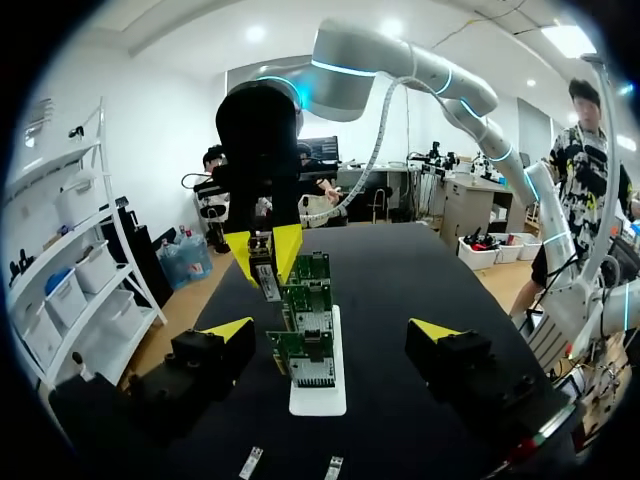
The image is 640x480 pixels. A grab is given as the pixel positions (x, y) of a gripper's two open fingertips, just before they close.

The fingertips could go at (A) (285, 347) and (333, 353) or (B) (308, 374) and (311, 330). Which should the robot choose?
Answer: B

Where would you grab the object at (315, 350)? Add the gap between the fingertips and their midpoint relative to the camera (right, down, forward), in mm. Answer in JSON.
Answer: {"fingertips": [[261, 350], [344, 344]], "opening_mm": 88, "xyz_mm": [-28, 108, 197]}

